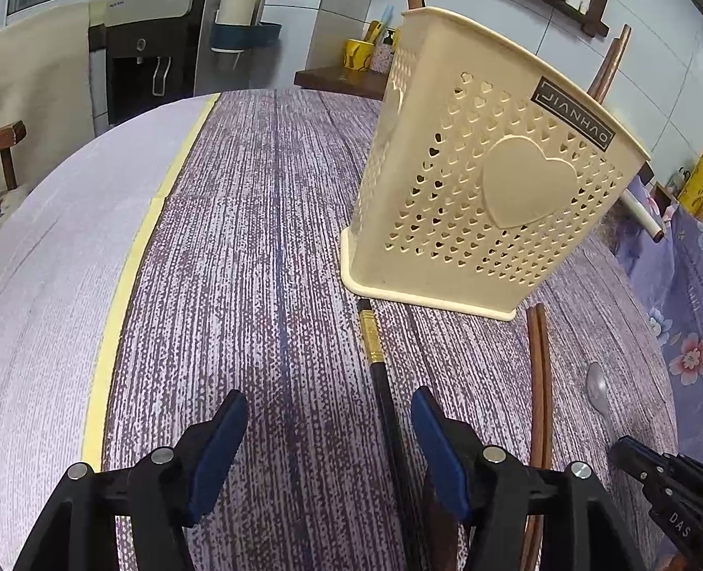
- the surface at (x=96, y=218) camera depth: 17 cm
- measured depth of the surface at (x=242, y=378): 13 cm
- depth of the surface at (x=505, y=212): 14 cm
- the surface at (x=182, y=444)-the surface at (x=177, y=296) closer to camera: the surface at (x=182, y=444)
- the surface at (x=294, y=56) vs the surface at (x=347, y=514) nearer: the surface at (x=347, y=514)
